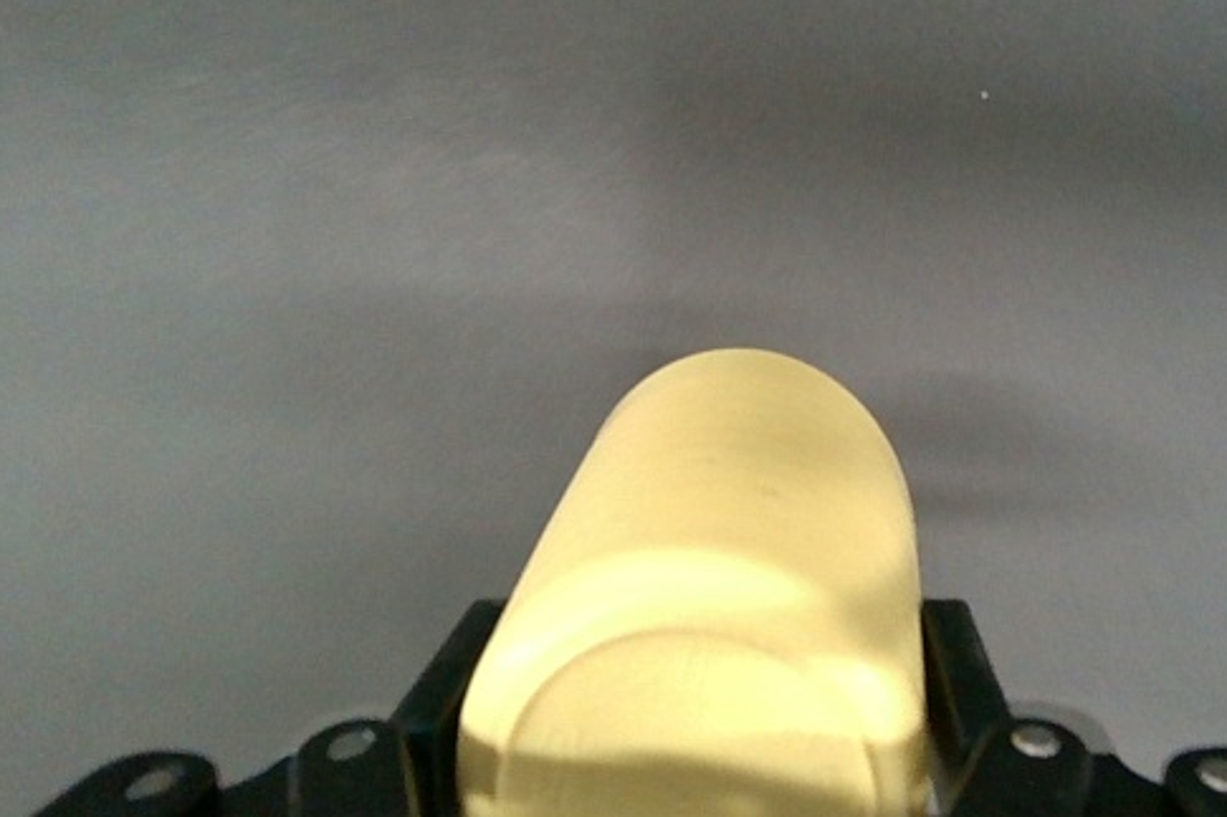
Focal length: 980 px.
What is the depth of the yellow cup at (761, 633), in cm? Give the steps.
Real size: about 5.1 cm
Edges: (497, 633), (919, 633)
Size in pixels = 919 - 497 = 422 px
Depth = focal length * real size / size in pixels = 980 * 5.1 / 422 = 11.8 cm
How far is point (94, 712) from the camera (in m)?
0.29
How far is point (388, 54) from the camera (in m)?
0.27
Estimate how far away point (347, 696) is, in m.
0.29
